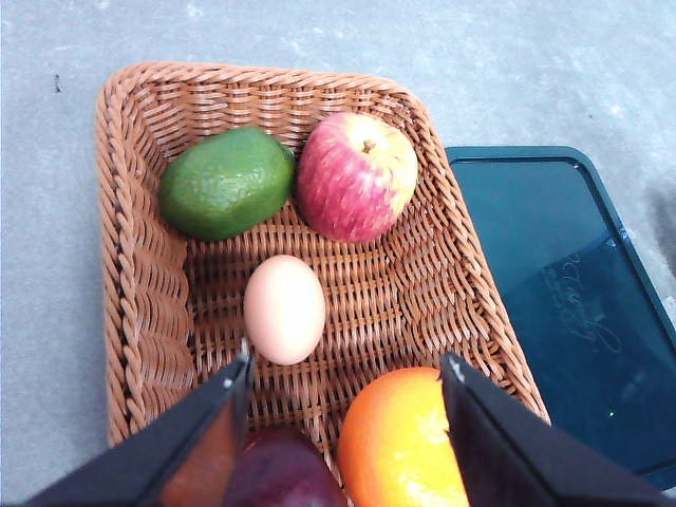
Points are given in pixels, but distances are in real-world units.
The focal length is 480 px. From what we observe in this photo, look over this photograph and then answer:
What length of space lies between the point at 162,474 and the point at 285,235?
0.777 feet

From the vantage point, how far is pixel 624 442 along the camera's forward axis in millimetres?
322

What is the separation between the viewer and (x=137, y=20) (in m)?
0.366

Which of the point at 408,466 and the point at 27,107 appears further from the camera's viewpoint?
the point at 27,107

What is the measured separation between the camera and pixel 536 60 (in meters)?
0.499

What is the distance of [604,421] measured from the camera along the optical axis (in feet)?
1.064

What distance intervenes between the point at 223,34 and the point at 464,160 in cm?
21.8

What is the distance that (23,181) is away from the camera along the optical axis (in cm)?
28.5

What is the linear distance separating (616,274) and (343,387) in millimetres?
252

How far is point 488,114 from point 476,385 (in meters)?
0.380

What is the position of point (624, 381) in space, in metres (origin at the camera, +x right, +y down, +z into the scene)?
(0.194, 0.092, 0.344)

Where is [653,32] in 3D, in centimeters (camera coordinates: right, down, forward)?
(38.2, -28.0, 60.8)

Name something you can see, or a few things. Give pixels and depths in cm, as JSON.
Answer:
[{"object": "orange fruit", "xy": [401, 445], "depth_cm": 21.2}, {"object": "pale tan egg", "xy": [283, 308], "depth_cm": 24.3}, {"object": "red-yellow apple", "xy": [356, 175], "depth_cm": 25.9}, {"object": "basket", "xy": [138, 275], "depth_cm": 22.1}, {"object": "green fruit", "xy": [227, 183], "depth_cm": 25.1}, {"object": "tray", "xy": [549, 275], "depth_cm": 36.8}]

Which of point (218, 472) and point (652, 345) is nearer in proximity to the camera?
point (218, 472)

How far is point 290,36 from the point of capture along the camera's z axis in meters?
0.408

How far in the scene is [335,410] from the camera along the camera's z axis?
0.267 m

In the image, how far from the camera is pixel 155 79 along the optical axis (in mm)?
269

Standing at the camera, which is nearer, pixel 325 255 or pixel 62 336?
pixel 62 336
